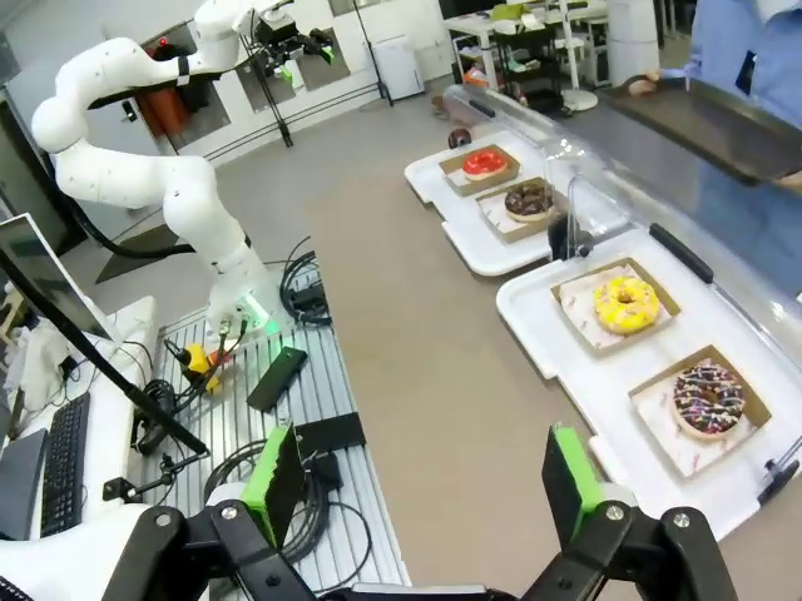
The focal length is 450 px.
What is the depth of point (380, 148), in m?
3.24
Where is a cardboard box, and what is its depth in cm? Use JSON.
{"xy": [466, 188], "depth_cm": 88.3}
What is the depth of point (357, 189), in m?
1.06
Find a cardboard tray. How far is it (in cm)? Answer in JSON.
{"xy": [664, 297], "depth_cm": 56.1}
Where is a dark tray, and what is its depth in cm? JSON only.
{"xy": [736, 137], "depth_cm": 51.8}
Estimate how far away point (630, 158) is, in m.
2.40
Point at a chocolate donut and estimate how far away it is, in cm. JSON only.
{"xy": [708, 395], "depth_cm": 43.6}
